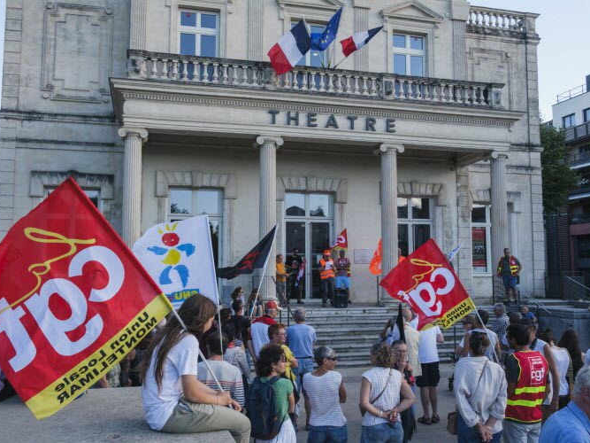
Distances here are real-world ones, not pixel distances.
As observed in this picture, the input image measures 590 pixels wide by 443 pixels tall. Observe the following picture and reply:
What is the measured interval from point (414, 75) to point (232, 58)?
5646 mm

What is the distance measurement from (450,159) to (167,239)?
44.0 ft

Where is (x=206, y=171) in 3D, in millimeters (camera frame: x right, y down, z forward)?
(-2585, -1460, 16595)

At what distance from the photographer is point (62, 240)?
397 cm

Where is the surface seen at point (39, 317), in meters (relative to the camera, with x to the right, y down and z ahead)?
(-1.75, 0.66, 3.86)

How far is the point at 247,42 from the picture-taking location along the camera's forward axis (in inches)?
674

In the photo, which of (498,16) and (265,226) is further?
(498,16)

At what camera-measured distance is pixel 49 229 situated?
3942mm

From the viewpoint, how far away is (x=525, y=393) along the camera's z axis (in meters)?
5.12

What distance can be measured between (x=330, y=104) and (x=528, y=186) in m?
8.83

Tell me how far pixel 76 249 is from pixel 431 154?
15.5 m

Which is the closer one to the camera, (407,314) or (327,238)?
(407,314)

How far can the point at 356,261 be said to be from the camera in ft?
57.1

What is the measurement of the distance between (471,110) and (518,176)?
498 cm

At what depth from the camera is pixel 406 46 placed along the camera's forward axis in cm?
1877

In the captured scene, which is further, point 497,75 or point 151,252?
point 497,75

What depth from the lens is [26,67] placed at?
16.2m

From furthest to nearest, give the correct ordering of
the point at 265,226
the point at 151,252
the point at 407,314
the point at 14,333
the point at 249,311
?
the point at 265,226 → the point at 249,311 → the point at 407,314 → the point at 151,252 → the point at 14,333

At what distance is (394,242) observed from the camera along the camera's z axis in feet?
49.8

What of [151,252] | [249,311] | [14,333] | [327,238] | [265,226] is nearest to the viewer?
[14,333]

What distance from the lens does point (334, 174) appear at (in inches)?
693

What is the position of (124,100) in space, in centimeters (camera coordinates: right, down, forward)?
(-424, -300, 1405)

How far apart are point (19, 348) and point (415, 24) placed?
17536 millimetres
